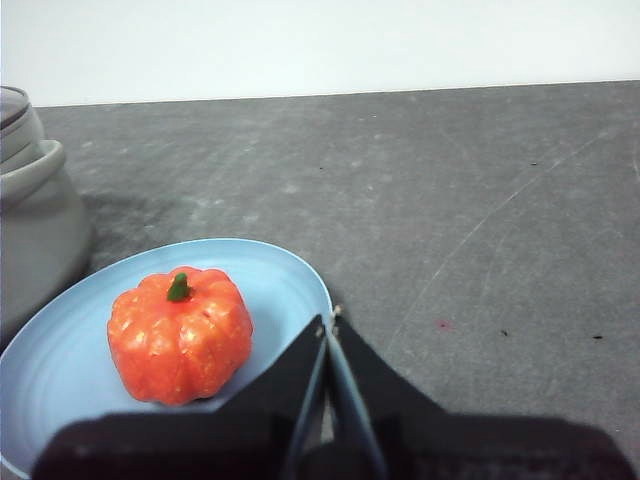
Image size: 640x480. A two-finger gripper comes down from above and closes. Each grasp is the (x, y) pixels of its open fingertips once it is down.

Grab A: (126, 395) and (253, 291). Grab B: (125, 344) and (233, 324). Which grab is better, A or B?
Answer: A

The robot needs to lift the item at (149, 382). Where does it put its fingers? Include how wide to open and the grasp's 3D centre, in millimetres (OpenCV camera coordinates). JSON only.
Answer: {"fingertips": [[97, 364], [254, 298]], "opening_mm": 90, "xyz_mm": [-84, 51, 257]}

